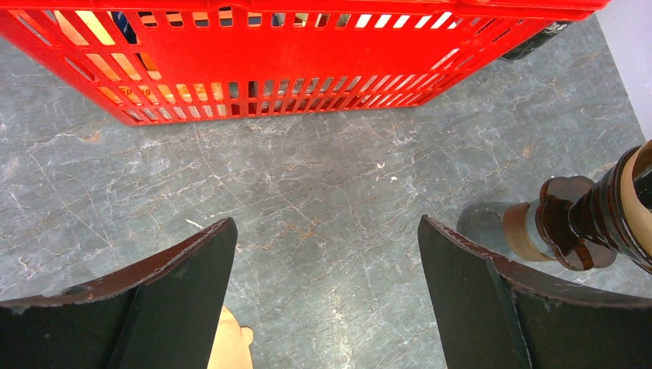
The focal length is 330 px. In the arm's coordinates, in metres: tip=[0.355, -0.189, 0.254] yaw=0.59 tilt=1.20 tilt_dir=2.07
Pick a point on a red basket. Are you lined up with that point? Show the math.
Red basket: at (254, 58)
Going straight down, the gripper lands at: (277, 264)
Gap right in the picture: about -0.039 m
Gap up in the picture: about 0.148 m
Picture right, in the arm's axes = (cos(yaw), sin(yaw)) = (cos(0.59), sin(0.59)) = (0.831, 0.556)
Picture up, in the arm's axes = (-sin(yaw), cos(yaw)) = (-0.556, 0.831)
Move = gap right * picture right + gap up * picture up = -0.039 * (0.831, 0.556) + 0.148 * (-0.556, 0.831) = (-0.115, 0.101) m
New position = tip + move = (0.355, -0.189) + (-0.115, 0.101) = (0.240, -0.088) m
Distance to move = sqrt((-0.115)^2 + 0.101^2) = 0.153 m
Lined up (within 0.02 m)? 0.153 >= 0.02, so no
